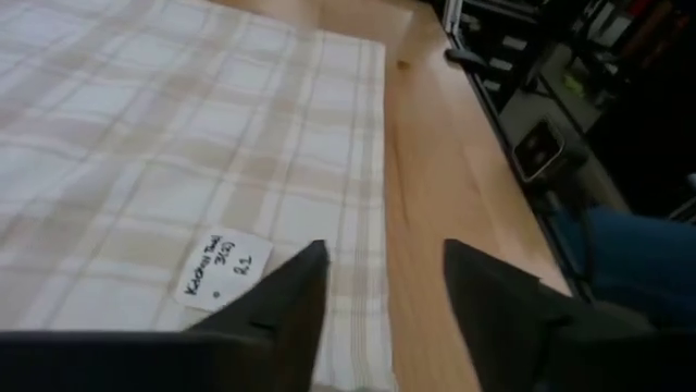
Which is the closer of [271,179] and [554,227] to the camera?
[271,179]

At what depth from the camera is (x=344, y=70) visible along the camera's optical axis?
1.179 feet

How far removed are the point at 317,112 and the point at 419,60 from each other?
0.20 m

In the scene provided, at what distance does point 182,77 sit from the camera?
0.28 m

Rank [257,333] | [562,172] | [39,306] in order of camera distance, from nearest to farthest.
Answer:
[257,333] → [39,306] → [562,172]

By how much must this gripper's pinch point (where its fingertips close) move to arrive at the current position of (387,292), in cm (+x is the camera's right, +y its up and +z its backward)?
(1.1, -3.4, -9.1)

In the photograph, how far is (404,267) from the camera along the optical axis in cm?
21.5

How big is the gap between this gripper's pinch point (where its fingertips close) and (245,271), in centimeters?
10.1

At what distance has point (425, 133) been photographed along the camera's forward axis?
1.066ft

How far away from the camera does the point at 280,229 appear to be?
20.8 centimetres

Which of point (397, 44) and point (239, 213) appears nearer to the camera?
point (239, 213)

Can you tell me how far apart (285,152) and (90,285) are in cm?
13.9

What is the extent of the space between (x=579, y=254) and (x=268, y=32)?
0.35 metres

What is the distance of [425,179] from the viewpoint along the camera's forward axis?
27.9cm

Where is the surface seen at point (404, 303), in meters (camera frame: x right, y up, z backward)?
(0.030, -0.058, -0.198)

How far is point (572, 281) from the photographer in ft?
0.81

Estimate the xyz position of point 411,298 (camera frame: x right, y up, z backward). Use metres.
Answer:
(0.035, -0.057, -0.202)

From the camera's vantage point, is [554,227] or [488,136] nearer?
[554,227]

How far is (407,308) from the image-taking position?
0.645 ft

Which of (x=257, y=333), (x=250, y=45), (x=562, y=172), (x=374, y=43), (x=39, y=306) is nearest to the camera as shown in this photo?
(x=257, y=333)

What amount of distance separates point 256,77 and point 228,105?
0.05 m

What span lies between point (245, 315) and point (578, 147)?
29.3 cm

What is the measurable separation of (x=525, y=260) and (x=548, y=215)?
0.183 ft

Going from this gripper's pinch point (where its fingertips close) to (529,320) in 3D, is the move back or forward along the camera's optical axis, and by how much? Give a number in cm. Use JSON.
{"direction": "back", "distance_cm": 4.8}

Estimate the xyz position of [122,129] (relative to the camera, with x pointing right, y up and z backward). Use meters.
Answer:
(-0.147, 0.045, -0.225)

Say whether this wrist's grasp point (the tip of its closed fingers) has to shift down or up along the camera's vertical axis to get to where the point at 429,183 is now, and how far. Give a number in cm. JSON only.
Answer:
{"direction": "up", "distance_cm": 3.1}

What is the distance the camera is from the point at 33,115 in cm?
21.2
